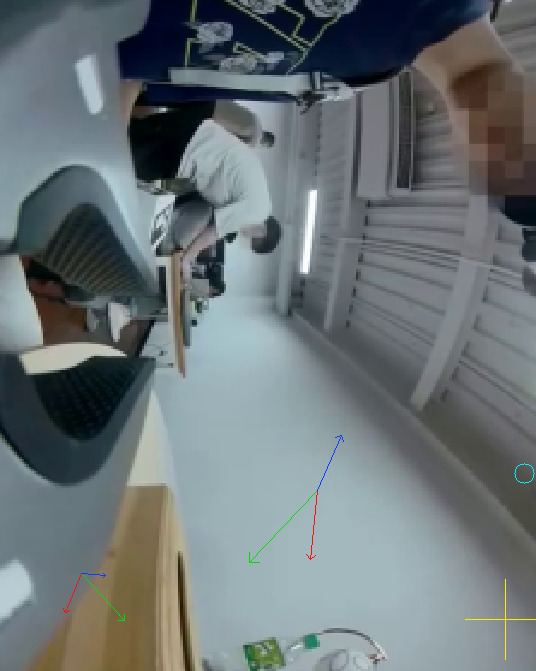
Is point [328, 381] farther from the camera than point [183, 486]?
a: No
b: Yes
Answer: b
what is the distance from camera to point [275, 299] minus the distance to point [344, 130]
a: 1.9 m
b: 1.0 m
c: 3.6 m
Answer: a
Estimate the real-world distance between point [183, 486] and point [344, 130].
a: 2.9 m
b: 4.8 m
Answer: b
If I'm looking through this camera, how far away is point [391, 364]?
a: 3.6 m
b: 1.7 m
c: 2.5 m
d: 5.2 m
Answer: c
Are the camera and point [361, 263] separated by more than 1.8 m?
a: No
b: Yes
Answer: b
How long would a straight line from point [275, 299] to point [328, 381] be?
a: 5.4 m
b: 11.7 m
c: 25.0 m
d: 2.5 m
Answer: d
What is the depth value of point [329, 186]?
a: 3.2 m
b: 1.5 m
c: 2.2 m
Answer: a
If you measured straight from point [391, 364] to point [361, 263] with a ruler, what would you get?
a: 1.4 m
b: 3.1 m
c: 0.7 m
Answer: a
